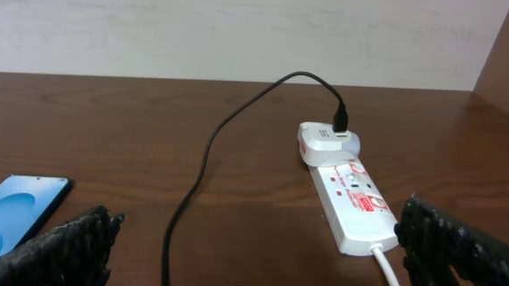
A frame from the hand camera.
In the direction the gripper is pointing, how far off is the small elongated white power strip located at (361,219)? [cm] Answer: about 14.7 cm
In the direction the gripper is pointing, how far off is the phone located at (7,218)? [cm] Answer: about 14.1 cm
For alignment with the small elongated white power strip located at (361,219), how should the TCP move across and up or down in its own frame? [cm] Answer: right: 11.1 cm, down: 13.0 cm
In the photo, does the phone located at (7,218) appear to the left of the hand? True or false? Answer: true
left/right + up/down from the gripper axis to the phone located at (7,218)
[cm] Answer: left: 23.5 cm, down: 12.6 cm
